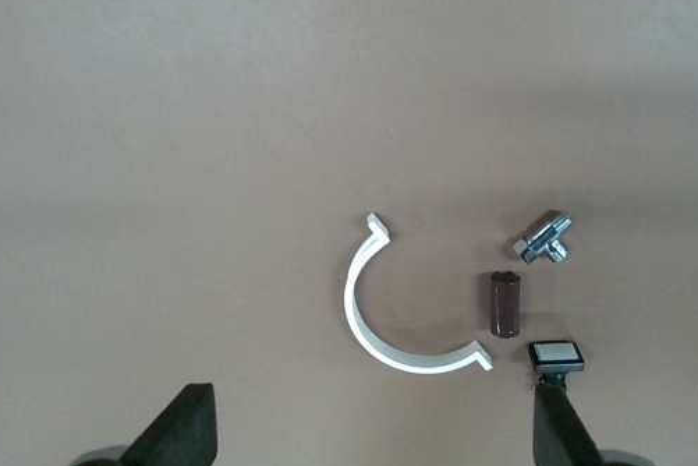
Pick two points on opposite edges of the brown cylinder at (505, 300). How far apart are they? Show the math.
True size: about 6.6 cm
Edges: (505, 271), (505, 338)
Size in pixels = 338 - 271 = 67 px
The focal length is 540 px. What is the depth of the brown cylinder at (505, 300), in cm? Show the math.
Distance from the camera = focal length * true size / size in pixels = 540 * 6.6 / 67 = 53.2 cm
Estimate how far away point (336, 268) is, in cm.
54.1
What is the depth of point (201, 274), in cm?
54.2
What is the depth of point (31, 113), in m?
0.495
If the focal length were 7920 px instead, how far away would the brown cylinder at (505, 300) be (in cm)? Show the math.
Distance from the camera = focal length * true size / size in pixels = 7920 * 6.6 / 67 = 780.2 cm
